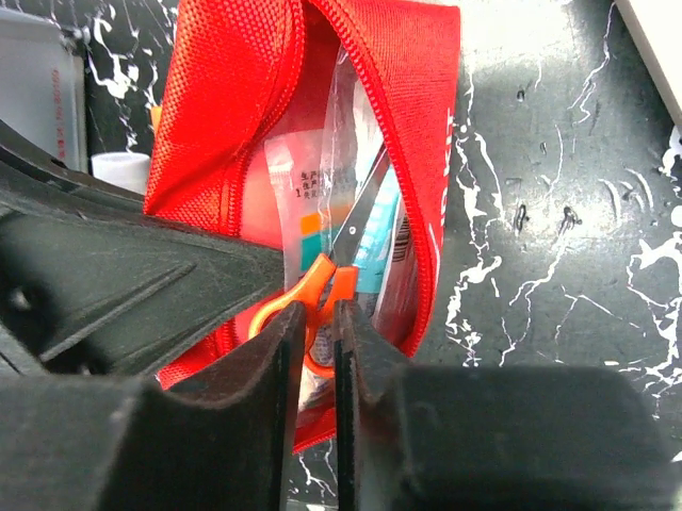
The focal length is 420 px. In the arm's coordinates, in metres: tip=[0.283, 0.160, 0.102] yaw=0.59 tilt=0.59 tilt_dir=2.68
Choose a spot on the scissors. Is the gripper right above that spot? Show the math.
Scissors: at (335, 265)
Where the gripper would land: (319, 306)
Error right in the image ≈ 0.005 m
Error up in the image ≈ 0.015 m
Image right, in the arm's axes = (cos(yaw), sin(yaw)) = (cos(0.59), sin(0.59)) = (0.831, 0.556)
Image up, in the arm's axes = (-sin(yaw), cos(yaw)) = (-0.556, 0.831)
Move = error right × image right + error up × image up = 0.005 × (0.831, 0.556) + 0.015 × (-0.556, 0.831) = (-0.004, 0.015) m
Target = tip + move = (0.283, 0.160) + (-0.004, 0.015) = (0.279, 0.175) m
Length of the move = √((-0.004)² + 0.015²) = 0.016 m
Lined up (within 0.02 m)? 0.016 < 0.02, so yes
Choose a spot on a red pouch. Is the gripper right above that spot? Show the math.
Red pouch: at (254, 61)
Where the gripper would land: (319, 306)
Error right in the image ≈ -0.007 m
Error up in the image ≈ 0.078 m
Image right, in the arm's axes = (cos(yaw), sin(yaw)) = (cos(0.59), sin(0.59)) = (0.831, 0.556)
Image up, in the arm's axes = (-sin(yaw), cos(yaw)) = (-0.556, 0.831)
Move = error right × image right + error up × image up = -0.007 × (0.831, 0.556) + 0.078 × (-0.556, 0.831) = (-0.049, 0.061) m
Target = tip + move = (0.283, 0.160) + (-0.049, 0.061) = (0.234, 0.221) m
Length of the move = √((-0.049)² + 0.061²) = 0.078 m
Lined up (within 0.02 m)? 0.078 ≥ 0.02, so no
